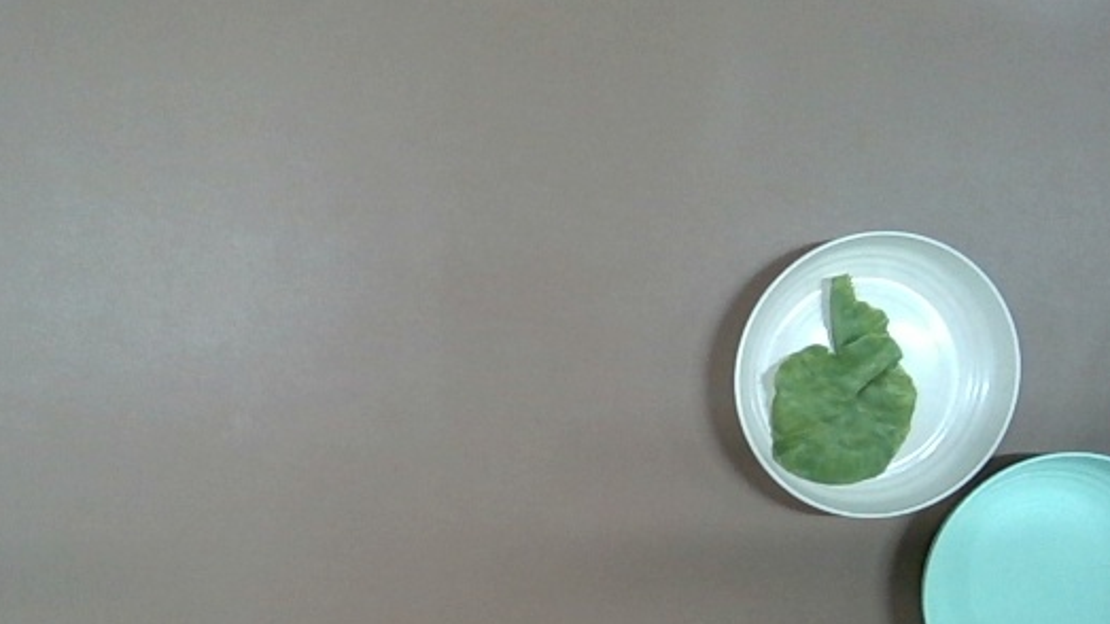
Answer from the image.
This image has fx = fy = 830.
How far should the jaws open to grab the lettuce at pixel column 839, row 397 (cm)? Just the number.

9.9

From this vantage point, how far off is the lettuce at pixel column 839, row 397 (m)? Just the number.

0.571

